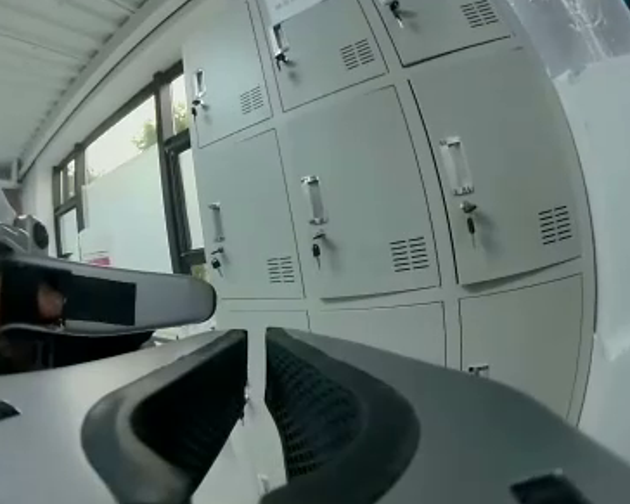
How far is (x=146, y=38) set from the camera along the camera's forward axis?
1248 millimetres

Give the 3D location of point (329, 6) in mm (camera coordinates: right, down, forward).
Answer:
(70, -600, 488)

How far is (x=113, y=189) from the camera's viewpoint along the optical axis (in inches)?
79.96

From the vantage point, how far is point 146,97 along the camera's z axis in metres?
1.742

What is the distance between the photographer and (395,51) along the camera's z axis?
47.0 cm

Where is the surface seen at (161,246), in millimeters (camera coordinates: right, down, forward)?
(-1201, -5, 1861)

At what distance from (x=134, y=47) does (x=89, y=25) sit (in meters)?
0.425

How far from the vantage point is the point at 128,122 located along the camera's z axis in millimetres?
1891

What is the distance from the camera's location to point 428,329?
547 millimetres

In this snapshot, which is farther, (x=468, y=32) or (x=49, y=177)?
(x=49, y=177)

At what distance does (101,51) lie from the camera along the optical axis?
128.9 cm

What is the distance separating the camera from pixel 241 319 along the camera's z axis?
2.301ft

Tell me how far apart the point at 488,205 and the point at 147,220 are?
2.230 m

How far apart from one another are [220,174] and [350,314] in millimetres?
488

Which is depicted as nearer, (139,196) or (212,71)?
(212,71)

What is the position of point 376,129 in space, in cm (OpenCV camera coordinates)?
(13.7, -25.1, 51.7)

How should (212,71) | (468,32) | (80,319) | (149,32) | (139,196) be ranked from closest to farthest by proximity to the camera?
(80,319)
(468,32)
(212,71)
(149,32)
(139,196)

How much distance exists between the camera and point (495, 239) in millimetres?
471

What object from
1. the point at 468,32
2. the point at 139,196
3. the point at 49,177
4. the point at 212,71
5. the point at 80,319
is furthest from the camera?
the point at 49,177

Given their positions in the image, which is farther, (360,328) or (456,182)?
(360,328)

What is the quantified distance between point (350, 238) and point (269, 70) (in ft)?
1.558

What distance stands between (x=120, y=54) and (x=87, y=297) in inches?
93.78

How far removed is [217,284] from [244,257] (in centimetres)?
13.2
